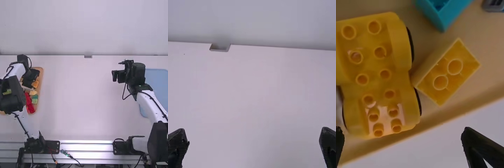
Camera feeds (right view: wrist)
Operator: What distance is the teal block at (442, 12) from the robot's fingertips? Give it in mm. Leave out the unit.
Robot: 89
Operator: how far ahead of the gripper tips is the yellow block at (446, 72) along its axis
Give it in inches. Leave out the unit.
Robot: 1.2
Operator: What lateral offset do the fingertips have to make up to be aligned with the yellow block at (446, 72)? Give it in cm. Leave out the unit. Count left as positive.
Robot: -3.5
